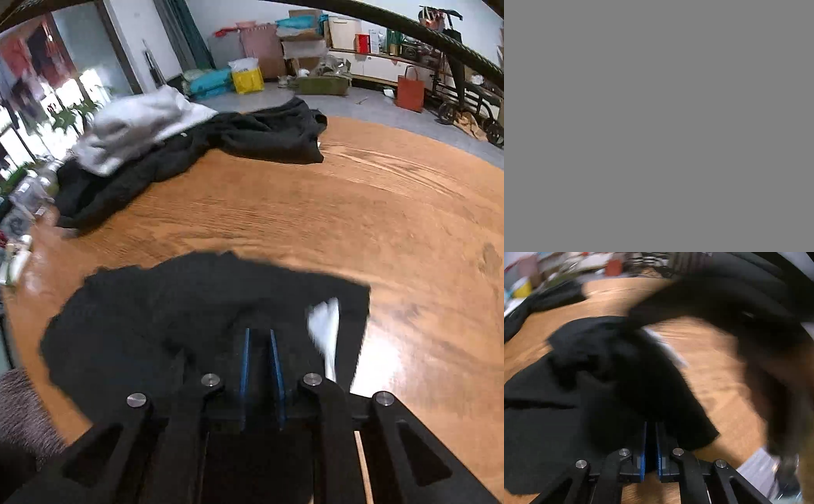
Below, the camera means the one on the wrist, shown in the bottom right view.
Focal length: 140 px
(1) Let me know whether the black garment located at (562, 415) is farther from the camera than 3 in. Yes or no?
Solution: Yes
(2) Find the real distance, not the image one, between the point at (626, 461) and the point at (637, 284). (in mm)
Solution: 552 mm or so.
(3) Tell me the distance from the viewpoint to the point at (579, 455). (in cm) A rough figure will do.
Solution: Roughly 11 cm.
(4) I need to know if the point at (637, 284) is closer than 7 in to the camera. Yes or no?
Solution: No
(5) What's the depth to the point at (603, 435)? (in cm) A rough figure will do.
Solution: Estimated at 13 cm.
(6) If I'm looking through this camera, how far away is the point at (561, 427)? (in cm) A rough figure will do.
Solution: I'd say 12 cm.
